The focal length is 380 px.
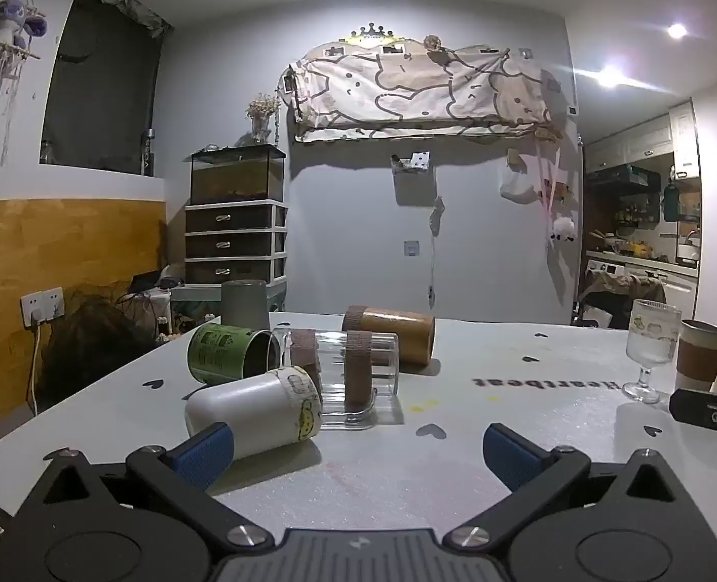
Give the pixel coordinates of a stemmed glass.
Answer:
[650,347]

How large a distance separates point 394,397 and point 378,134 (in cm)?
111.7

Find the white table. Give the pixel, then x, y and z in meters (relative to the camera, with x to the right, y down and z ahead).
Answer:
(410, 469), at (0.041, 0.139, 0.271)

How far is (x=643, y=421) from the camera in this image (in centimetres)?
31.8

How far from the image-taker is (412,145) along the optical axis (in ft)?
4.30

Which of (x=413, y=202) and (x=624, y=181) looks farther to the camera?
(x=624, y=181)

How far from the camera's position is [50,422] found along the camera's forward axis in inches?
11.41

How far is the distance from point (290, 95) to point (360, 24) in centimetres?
42.7

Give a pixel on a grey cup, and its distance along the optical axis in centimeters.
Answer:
(244, 299), 47.8 centimeters

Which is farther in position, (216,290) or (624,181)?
(624,181)

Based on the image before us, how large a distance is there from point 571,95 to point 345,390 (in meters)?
1.50

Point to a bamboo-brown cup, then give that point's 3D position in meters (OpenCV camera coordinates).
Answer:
(414, 337), at (0.074, 0.061, 0.489)

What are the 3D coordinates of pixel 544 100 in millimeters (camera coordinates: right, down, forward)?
(702, -754, 1193)

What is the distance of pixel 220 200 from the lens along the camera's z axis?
123.6cm

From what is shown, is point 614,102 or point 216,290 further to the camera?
point 614,102

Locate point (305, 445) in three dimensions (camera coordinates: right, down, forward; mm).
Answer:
(-46, 132, 303)

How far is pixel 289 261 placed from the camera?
1.43 metres

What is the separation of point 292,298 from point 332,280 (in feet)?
0.57

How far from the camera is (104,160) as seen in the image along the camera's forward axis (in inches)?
44.34

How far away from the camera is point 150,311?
1112mm

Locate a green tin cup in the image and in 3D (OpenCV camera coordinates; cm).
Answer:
(229,354), at (-13.4, 6.4, 37.5)

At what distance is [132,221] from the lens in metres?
1.24
